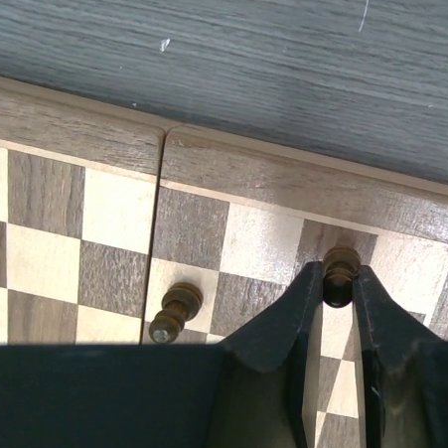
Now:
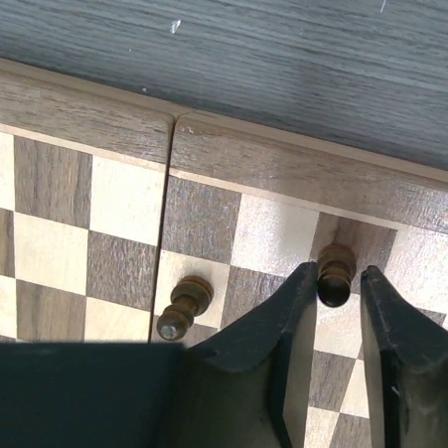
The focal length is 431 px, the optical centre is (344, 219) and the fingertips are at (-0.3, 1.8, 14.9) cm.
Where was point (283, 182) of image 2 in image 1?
[269, 191]
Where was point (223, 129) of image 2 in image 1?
[211, 142]
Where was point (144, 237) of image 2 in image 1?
[135, 246]
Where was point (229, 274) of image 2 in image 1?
[218, 280]
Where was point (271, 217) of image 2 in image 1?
[258, 224]
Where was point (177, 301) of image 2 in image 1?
[168, 307]
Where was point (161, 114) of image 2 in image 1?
[152, 128]
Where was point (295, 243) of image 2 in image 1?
[281, 249]
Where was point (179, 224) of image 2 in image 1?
[169, 233]
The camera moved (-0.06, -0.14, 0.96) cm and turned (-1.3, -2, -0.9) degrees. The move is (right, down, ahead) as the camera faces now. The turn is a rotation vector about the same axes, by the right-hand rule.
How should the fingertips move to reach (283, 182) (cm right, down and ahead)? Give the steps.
In image 1: (269, 191)
Lens distortion: small
With the camera's turn undone = (269, 191) rotated by (1.3, 2, 0.9) degrees = (285, 180)
Shift in x = 285 - 283 = 2 px, too small to triangulate
Depth by eye ≈ 15.8 cm
Right of the camera = (x - centre x) × depth / focal length = (283 - 344) × 15.8 / 431 = -2.2 cm
Down from the camera = (y - centre y) × depth / focal length = (182 - 219) × 15.8 / 431 = -1.4 cm
Offset = (right, down, depth) - fingertips = (-2.2, -1.4, 15.8) - (-0.3, 1.8, 14.9) = (-1.9, -3.2, 0.9) cm
Between the fingers? no
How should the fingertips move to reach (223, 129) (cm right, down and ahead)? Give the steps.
In image 1: (211, 142)
Lens distortion: small
With the camera's turn undone = (211, 142) rotated by (1.3, 2, 0.9) degrees = (228, 131)
Shift in x = 228 - 223 = 5 px, too small to triangulate
Depth by eye ≈ 15.3 cm
Right of the camera = (x - centre x) × depth / focal length = (223 - 344) × 15.3 / 431 = -4.3 cm
Down from the camera = (y - centre y) × depth / focal length = (129 - 219) × 15.3 / 431 = -3.2 cm
Offset = (right, down, depth) - fingertips = (-4.3, -3.2, 15.3) - (-0.3, 1.8, 14.9) = (-4.0, -5.0, 0.4) cm
Between the fingers? no
